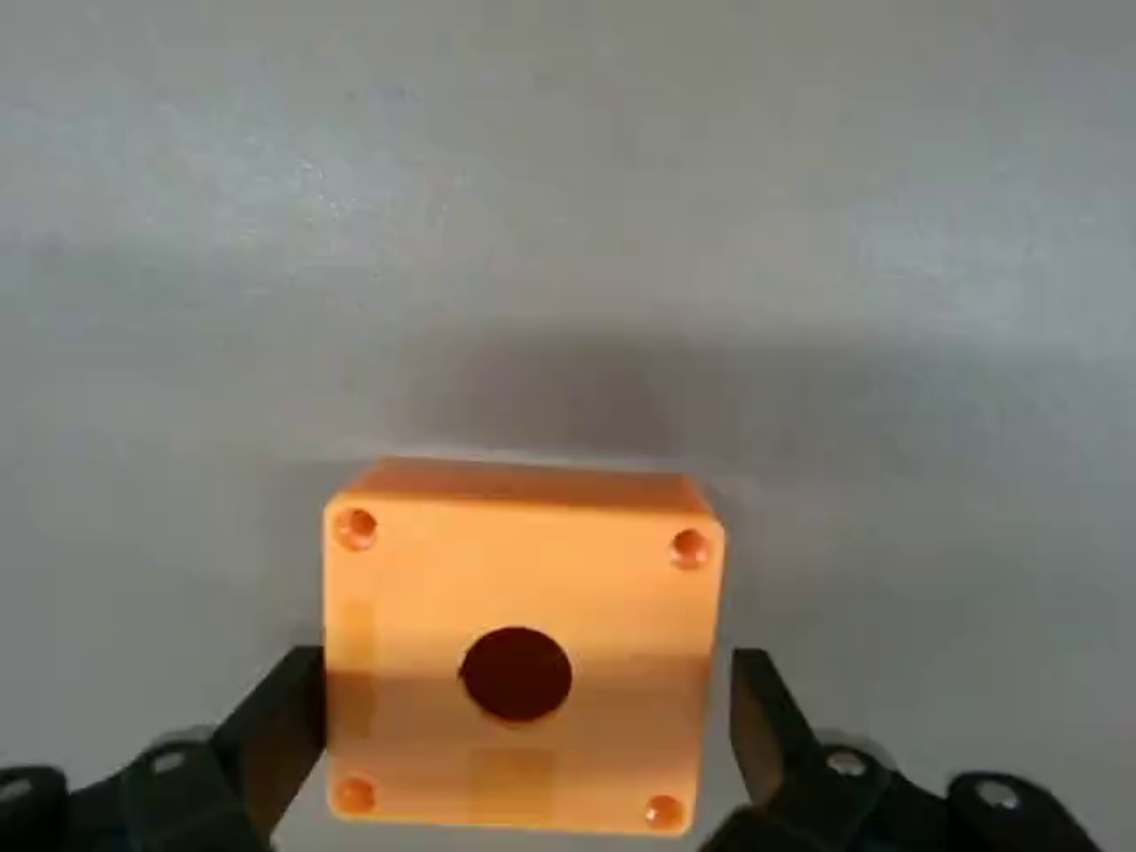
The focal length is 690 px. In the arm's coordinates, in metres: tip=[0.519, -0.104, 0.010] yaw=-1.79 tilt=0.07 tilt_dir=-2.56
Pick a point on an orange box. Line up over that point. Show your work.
Orange box: at (517, 748)
Where the gripper would land: (534, 659)
Gap right in the image: about -0.003 m
Gap up in the image: about -0.010 m
Image right, in the arm's axes = (cos(yaw), sin(yaw)) = (cos(-1.79), sin(-1.79)) = (-0.217, -0.976)
Image up, in the arm's axes = (-sin(yaw), cos(yaw)) = (0.976, -0.217)
Move = gap right * image right + gap up * image up = -0.003 * (-0.217, -0.976) + (-0.010) * (0.976, -0.217) = (-0.009, 0.005) m
New position = tip + move = (0.519, -0.104) + (-0.009, 0.005) = (0.510, -0.099) m
Length of the move = sqrt((-0.009)^2 + 0.005^2) = 0.010 m
Lined up before moving (within 0.02 m)? 0.010 < 0.02, so yes
